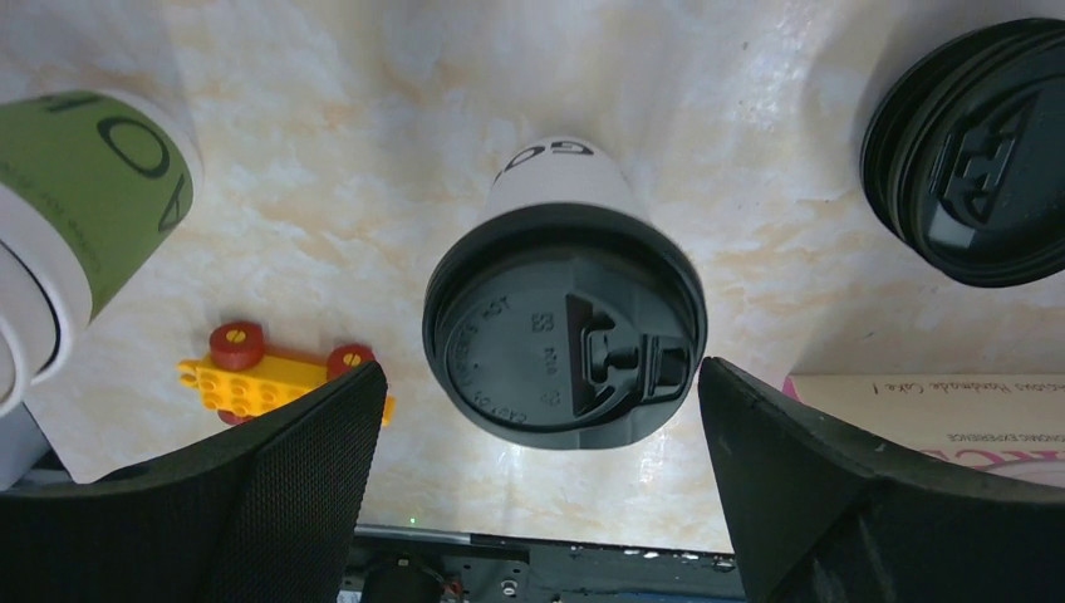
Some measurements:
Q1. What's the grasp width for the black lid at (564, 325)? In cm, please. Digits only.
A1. 8

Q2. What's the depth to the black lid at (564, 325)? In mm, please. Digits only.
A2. 155

